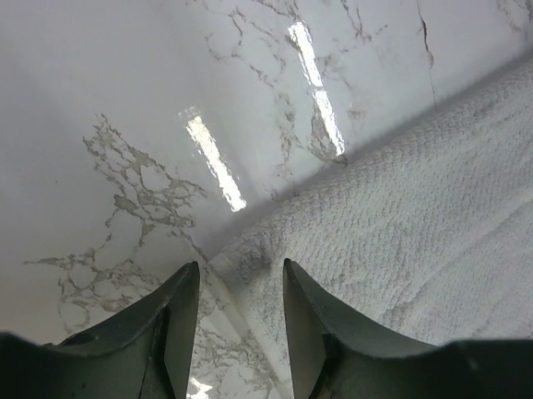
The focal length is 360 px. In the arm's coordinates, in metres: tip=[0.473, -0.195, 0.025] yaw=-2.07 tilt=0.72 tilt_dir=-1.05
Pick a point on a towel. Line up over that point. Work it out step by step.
Towel: at (405, 221)
Spot straight below the gripper: (235, 264)
Error right in the picture: about 0.098 m
Error up in the picture: about 0.006 m
Picture right, in the arm's axes = (cos(yaw), sin(yaw)) = (cos(-2.07), sin(-2.07)) = (-0.479, -0.878)
Picture up, in the arm's axes = (-sin(yaw), cos(yaw)) = (0.878, -0.479)
Move = error right * picture right + error up * picture up = 0.098 * (-0.479, -0.878) + 0.006 * (0.878, -0.479) = (-0.042, -0.089) m
Goal = tip + move = (0.473, -0.195) + (-0.042, -0.089) = (0.431, -0.284) m
Length of the move = sqrt((-0.042)^2 + (-0.089)^2) = 0.098 m
Already lined up (within 0.02 m)? 0.098 >= 0.02, so no
